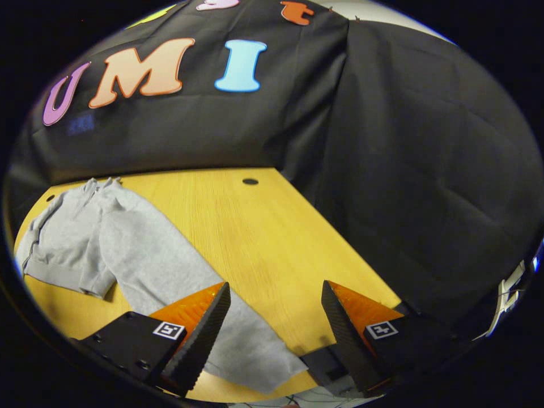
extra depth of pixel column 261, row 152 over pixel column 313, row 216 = 9 in
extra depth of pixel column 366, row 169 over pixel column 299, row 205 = 5 in
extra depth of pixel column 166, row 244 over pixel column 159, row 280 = 3 in
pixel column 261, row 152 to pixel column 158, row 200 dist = 18 in
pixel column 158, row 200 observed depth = 18 in
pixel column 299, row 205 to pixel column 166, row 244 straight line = 15 in
